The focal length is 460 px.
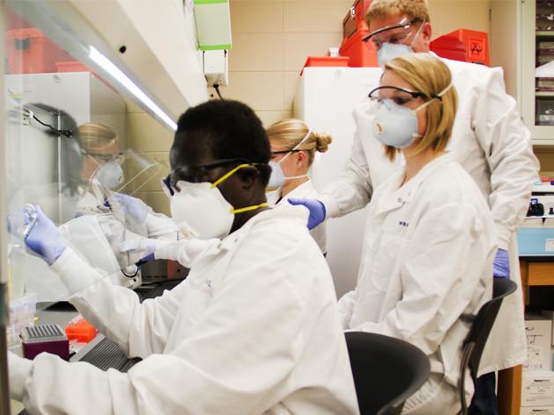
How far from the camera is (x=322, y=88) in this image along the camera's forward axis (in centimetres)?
251

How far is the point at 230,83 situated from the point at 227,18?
1000 millimetres

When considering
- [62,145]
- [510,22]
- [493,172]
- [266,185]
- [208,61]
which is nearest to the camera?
[266,185]

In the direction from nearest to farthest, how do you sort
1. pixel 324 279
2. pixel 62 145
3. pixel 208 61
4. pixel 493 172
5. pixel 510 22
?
pixel 324 279 → pixel 62 145 → pixel 493 172 → pixel 208 61 → pixel 510 22

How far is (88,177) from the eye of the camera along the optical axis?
4.02 ft

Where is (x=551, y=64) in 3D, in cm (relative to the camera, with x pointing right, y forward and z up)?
(184, 302, 96)

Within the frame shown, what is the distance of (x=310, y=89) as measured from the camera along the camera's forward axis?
2.51m

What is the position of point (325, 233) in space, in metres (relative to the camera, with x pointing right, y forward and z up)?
(0.23, 2.15, -0.12)

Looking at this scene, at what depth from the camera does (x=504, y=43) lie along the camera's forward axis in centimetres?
311

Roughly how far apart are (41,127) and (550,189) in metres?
2.66

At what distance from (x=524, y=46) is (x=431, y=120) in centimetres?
212

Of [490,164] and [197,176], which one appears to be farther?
[490,164]

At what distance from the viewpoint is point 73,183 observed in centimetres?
118

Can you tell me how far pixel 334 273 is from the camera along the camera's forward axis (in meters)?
2.53

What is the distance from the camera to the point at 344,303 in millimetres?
1532

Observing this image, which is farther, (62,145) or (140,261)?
(140,261)

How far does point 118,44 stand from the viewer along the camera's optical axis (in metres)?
0.96

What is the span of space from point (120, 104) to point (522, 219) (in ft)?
4.44

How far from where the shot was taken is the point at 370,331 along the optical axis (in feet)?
3.85

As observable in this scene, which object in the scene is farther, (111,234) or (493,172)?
(493,172)

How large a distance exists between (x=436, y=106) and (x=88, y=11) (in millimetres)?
972

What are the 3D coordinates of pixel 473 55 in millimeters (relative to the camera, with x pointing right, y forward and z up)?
(1240, 2853, 958)

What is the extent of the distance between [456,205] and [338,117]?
1470mm
